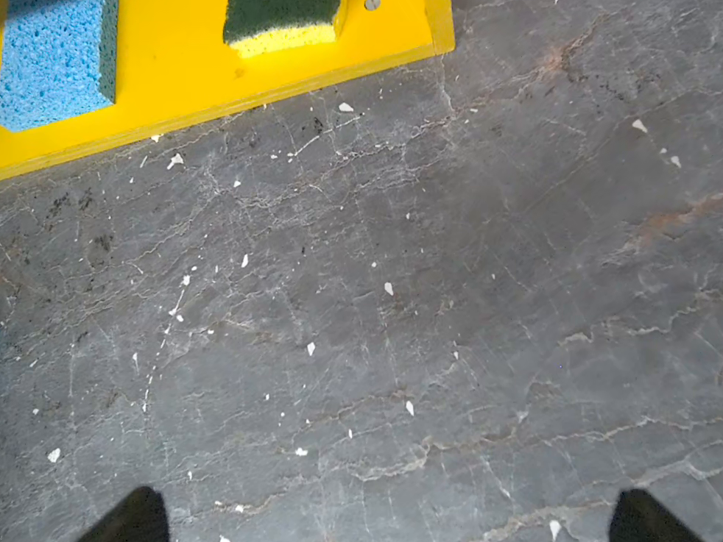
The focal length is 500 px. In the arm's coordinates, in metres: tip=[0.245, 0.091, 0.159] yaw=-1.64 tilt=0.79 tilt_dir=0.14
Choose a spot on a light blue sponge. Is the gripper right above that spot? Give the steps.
Light blue sponge: at (61, 26)
Spot straight below the gripper: (449, 439)
Gap right in the image ≈ -0.237 m
Gap up in the image ≈ 0.231 m
Image right, in the arm's axes = (cos(yaw), sin(yaw)) = (cos(-1.64), sin(-1.64)) = (-0.069, -0.998)
Image up, in the arm's axes = (-sin(yaw), cos(yaw)) = (0.998, -0.069)
Move = gap right × image right + gap up × image up = -0.237 × (-0.069, -0.998) + 0.231 × (0.998, -0.069) = (0.247, 0.221) m
Goal = tip + move = (0.245, 0.091) + (0.247, 0.221) = (0.492, 0.312) m
Length of the move = √(0.247² + 0.221²) = 0.331 m
Lined up (within 0.02 m)? 0.331 ≥ 0.02, so no
